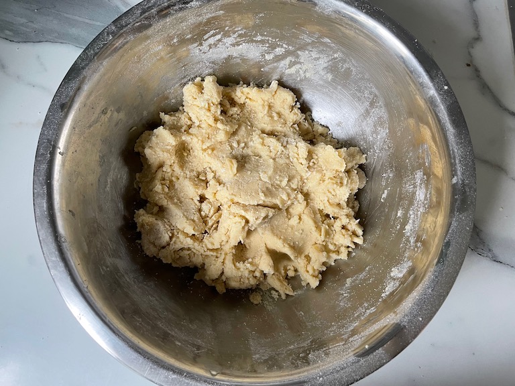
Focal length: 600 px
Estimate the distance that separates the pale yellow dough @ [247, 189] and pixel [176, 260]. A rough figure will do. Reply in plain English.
The 3D distance between the pale yellow dough @ [247, 189] and pixel [176, 260] comes to 7 centimetres.
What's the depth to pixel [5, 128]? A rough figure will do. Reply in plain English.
Pixel [5, 128] sits 43 centimetres from the camera.
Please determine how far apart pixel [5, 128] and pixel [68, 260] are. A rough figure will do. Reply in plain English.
In the real scene, pixel [5, 128] and pixel [68, 260] are separated by 14 centimetres, point to point.
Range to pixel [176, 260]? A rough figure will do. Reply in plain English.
The depth of pixel [176, 260] is 39 centimetres.
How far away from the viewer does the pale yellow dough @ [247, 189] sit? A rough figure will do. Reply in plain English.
The estimated depth of the pale yellow dough @ [247, 189] from the camera is 38 centimetres.
